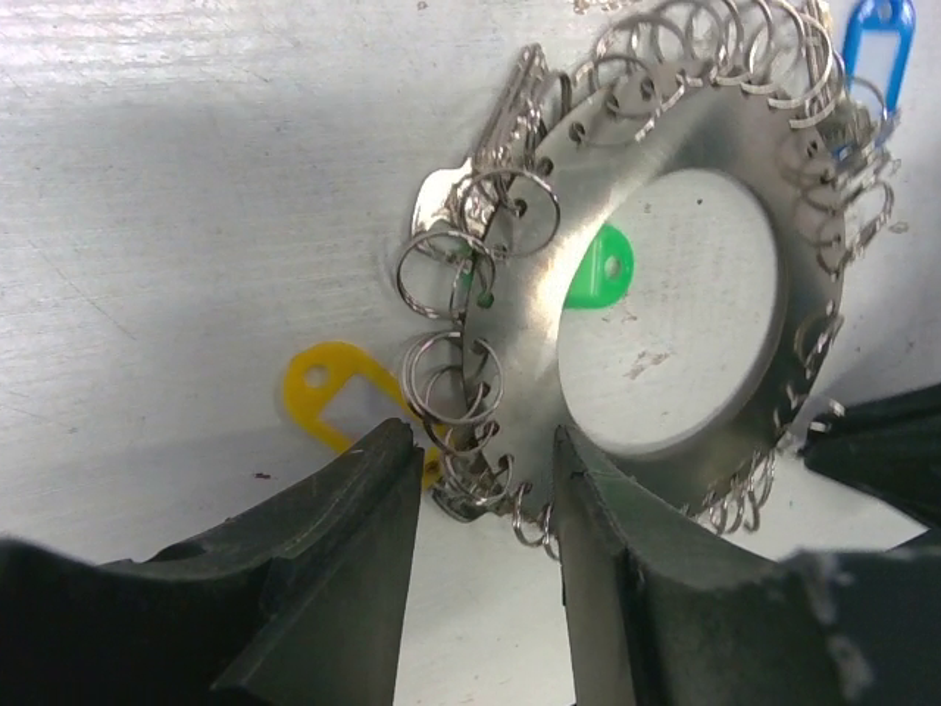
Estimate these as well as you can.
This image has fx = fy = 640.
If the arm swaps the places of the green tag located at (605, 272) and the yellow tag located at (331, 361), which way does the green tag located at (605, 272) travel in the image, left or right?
Left
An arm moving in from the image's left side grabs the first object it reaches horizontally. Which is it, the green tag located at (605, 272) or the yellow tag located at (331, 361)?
The yellow tag
